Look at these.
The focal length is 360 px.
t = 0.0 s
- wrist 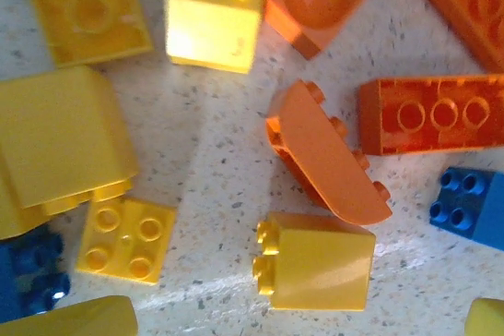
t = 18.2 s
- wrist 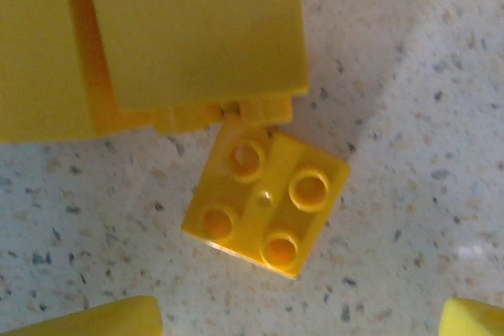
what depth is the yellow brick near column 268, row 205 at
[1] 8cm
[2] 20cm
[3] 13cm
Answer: 1
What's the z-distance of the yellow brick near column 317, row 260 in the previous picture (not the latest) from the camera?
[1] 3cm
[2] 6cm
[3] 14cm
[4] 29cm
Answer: 3
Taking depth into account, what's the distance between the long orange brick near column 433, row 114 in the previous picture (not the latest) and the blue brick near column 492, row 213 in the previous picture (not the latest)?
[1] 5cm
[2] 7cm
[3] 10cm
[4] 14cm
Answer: 1
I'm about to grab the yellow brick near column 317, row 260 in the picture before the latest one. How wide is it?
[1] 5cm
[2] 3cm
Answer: 1
